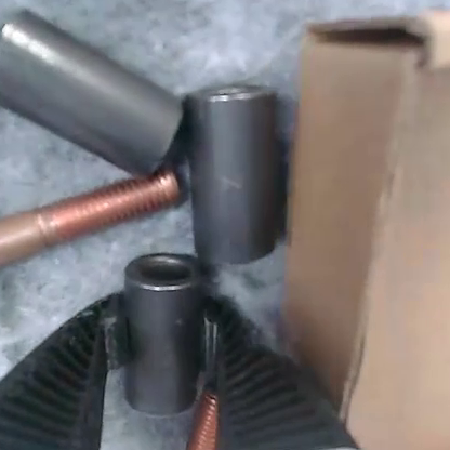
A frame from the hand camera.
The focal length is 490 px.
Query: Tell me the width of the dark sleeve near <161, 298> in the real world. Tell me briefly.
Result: Best guess: 0.7 inches.
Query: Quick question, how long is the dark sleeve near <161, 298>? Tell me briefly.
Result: Around 1.5 inches long.
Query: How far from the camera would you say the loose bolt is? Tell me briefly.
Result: 4.4 inches, roughly.
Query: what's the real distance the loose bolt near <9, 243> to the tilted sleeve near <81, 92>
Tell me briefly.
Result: approx 1.5 inches
